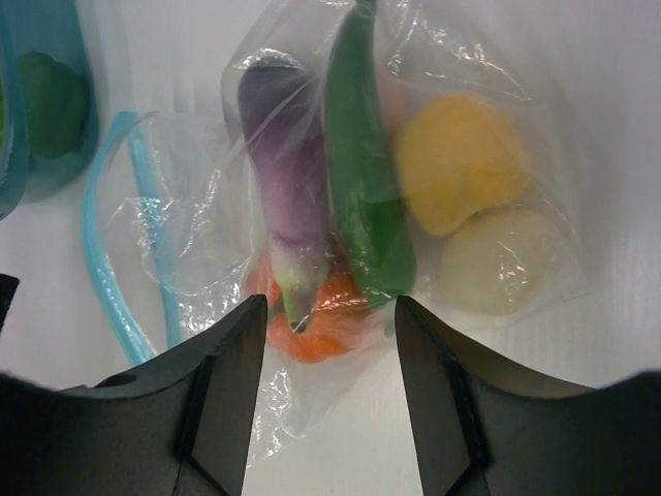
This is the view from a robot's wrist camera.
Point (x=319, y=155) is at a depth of 18 cm.
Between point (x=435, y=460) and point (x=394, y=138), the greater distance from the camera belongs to point (x=394, y=138).
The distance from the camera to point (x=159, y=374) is 8 cm.
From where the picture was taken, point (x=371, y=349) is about 25 cm away.
